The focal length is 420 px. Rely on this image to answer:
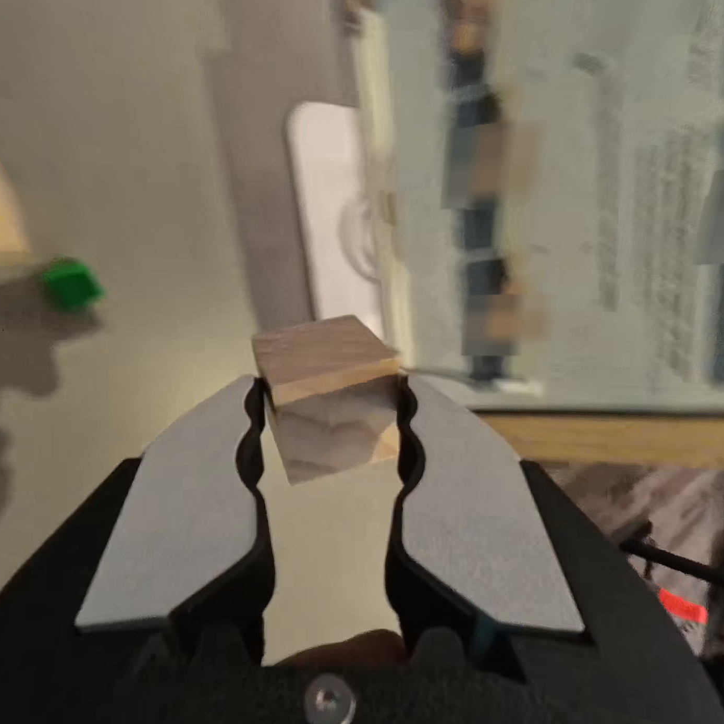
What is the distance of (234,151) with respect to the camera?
35.9 cm

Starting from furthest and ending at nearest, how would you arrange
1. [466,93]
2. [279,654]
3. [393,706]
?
[279,654] > [466,93] > [393,706]

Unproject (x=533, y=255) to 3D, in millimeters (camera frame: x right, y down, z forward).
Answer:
(99, -60, 265)

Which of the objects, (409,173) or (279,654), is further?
(279,654)

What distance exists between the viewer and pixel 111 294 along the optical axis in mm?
303

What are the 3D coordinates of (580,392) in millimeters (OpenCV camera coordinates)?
(133, 21, 268)

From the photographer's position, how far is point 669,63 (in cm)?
23.0

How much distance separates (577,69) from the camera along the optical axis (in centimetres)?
24.4

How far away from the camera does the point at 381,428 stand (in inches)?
5.31

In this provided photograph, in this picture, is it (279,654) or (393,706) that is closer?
(393,706)

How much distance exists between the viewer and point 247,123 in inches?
14.40

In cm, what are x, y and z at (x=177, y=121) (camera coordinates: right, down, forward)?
(-14.1, -17.8, 33.3)

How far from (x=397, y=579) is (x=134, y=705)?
42 mm

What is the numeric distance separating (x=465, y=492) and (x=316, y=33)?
17.70 inches

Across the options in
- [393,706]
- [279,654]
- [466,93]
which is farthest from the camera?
[279,654]

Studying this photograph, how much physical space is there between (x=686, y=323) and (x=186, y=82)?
37.3 cm

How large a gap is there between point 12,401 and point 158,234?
0.157 m

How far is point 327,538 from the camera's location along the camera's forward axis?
420 millimetres

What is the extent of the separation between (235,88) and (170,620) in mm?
403

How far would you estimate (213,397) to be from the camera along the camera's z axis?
10.8 centimetres

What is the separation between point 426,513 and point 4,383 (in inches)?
12.34

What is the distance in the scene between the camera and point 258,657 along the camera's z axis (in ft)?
1.201
